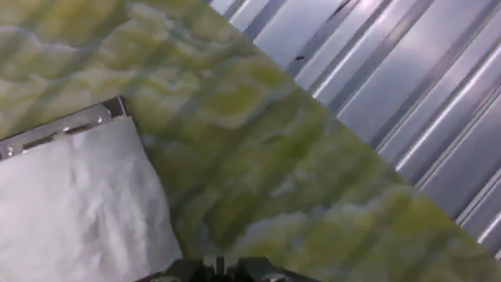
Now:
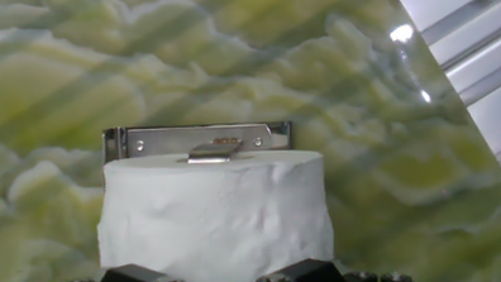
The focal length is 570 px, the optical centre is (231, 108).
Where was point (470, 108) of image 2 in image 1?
[254, 41]
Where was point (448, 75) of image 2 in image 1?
[231, 21]
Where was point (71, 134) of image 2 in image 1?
out of view
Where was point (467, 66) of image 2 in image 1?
[243, 9]
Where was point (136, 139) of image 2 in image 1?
[5, 148]
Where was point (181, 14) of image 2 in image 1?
[9, 39]
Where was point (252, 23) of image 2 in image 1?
[67, 28]
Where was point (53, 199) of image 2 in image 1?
out of view
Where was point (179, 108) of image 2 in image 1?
[32, 112]
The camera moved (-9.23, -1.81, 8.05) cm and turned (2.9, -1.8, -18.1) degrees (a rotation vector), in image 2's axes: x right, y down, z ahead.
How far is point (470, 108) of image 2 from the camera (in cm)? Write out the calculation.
In image 1: (254, 41)
Lens distortion: small
Corrected for the turn = (254, 41) rotated by (-2.9, 1.8, 18.1) degrees = (287, 83)
Parallax in x = 287 - 470 = -183 px
Pixels from centre = 287 - 231 = 56 px
Depth = (focal length * move right - pixels from centre * move ahead) / parallax = (570 * (-9.23) - 56 * 8.05) / (-183) = (-5261.1 - 450.8) / (-183) = -5711.9 / (-183) = 31.2 cm
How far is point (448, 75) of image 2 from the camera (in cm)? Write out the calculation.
In image 1: (231, 21)
Lens distortion: small
Corrected for the turn = (231, 21) rotated by (-2.9, 1.8, 18.1) degrees = (271, 57)
Parallax in x = 271 - 448 = -177 px
Pixels from centre = 271 - 231 = 40 px
Depth = (focal length * move right - pixels from centre * move ahead) / parallax = (570 * (-9.23) - 40 * 8.05) / (-177) = (-5261.1 - 322) / (-177) = -5583.1 / (-177) = 31.5 cm
